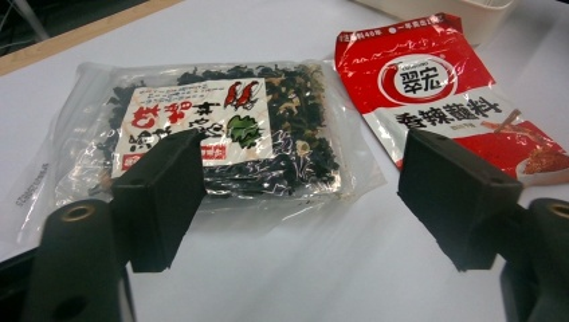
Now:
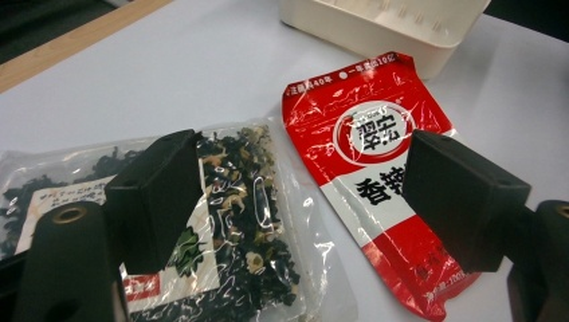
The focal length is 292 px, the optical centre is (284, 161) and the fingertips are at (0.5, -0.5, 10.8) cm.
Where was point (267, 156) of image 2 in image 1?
[319, 85]
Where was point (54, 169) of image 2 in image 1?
[149, 77]
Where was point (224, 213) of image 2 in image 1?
[280, 114]
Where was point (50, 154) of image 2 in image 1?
[145, 69]
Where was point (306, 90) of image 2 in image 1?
[357, 39]
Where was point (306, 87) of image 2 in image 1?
[358, 37]
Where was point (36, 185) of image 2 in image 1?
[136, 87]
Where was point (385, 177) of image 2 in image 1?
[423, 113]
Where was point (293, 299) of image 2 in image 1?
[332, 179]
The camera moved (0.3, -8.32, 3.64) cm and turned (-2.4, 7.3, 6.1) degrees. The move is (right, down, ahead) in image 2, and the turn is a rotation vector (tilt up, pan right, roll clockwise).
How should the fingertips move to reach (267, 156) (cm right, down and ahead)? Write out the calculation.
Match in image 1: (319, 85)
Lens distortion: small
Without the rotation = (319, 85) rotated by (2.4, -7.3, -6.1) degrees = (273, 71)
Shift in y = 71 - 156 = -85 px
Pixels from centre = 71 - 161 = -90 px
Depth = (focal length * move down - pixels from centre * move ahead) / shift = (292 * (-8.32) - (-90) * 3.64) / (-85) = (-2429.44 - (-327.6)) / (-85) = -2101.84 / (-85) = 24.7 cm
Right of the camera = (x - centre x) * depth / focal length = (267 - 284) * 24.7 / 292 = -1.4 cm
Down from the camera = (y - centre y) * depth / focal length = (156 - 161) * 24.7 / 292 = -0.4 cm
From the fingertips = (right, down, depth) - fingertips = (-1.4, -0.4, 24.7) - (0.5, -0.5, 10.8) = (-1.9, 0.1, 13.9) cm
Between the fingers? no
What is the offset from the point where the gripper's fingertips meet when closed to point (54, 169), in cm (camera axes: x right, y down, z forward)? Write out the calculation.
Match in image 1: (149, 77)
Lens distortion: small
Without the rotation = (149, 77) rotated by (2.4, -7.3, -6.1) degrees = (89, 75)
Shift in y = 75 - 169 = -94 px
Pixels from centre = 75 - 161 = -86 px
Depth = (focal length * move down - pixels from centre * move ahead) / shift = (292 * (-8.32) - (-86) * 3.64) / (-94) = (-2429.44 - (-313.04)) / (-94) = -2116.4 / (-94) = 22.5 cm
Right of the camera: about -17.9 cm
Down from the camera: about 0.7 cm
From the fingertips = (right, down, depth) - fingertips = (-17.9, 0.7, 22.5) - (0.5, -0.5, 10.8) = (-18.4, 1.2, 11.7) cm
Between the fingers? no
